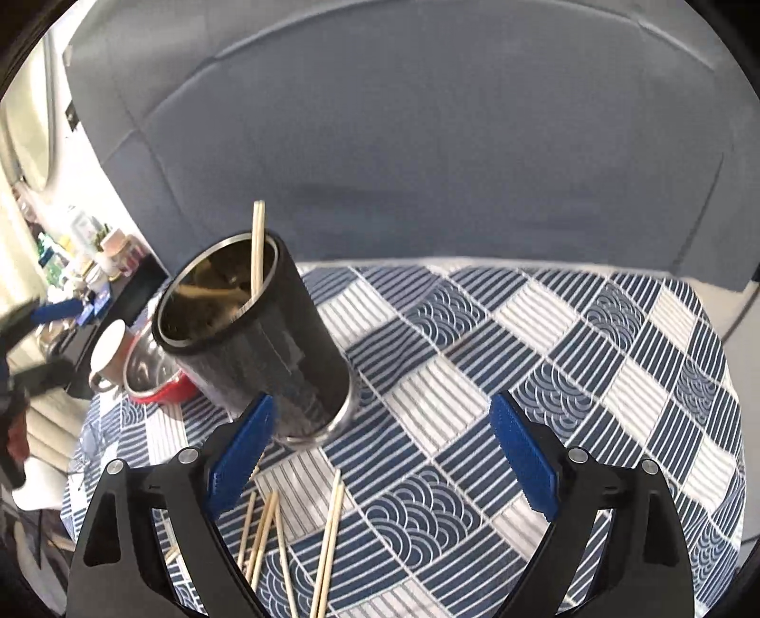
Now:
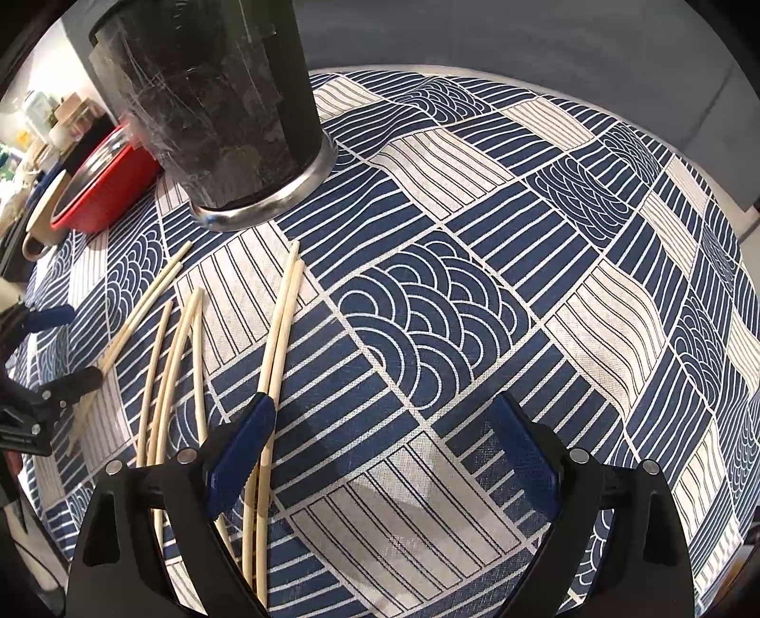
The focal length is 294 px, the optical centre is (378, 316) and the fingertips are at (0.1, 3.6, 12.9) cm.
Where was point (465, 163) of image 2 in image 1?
[455, 397]
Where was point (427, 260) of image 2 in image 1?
[420, 486]
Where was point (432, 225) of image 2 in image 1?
[425, 460]
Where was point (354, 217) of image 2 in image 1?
[375, 455]
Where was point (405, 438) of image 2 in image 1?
[401, 581]
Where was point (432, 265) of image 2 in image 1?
[423, 490]
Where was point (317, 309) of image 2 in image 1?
[353, 515]
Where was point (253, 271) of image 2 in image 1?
[311, 483]
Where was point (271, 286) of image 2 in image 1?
[325, 496]
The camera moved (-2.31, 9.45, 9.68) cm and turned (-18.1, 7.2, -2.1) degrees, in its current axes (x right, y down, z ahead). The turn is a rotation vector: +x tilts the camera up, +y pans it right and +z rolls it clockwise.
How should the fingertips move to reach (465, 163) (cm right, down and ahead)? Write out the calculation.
Same point in image 1: (455, 397)
Lens distortion: too large to triangulate
Depth ≈ 17.1 cm
Right of the camera ≈ 5.8 cm
Down from the camera ≈ -10.3 cm
From the fingertips = (right, down, depth) - fingertips = (5.8, -10.3, 17.1) - (0.1, 3.6, 12.9) = (5.7, -13.9, 4.2) cm
Between the fingers? no
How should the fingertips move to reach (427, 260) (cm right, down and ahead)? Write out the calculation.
Same point in image 1: (420, 486)
Lens distortion: too large to triangulate
Depth ≈ 14.4 cm
Right of the camera = (x - centre x) · depth / focal length = (427 - 378) · 14.4 / 294 = 2.4 cm
Down from the camera = (y - centre y) · depth / focal length = (260 - 316) · 14.4 / 294 = -2.7 cm
From the fingertips = (right, down, depth) - fingertips = (2.4, -2.7, 14.4) - (0.1, 3.6, 12.9) = (2.3, -6.3, 1.5) cm
Between the fingers? no
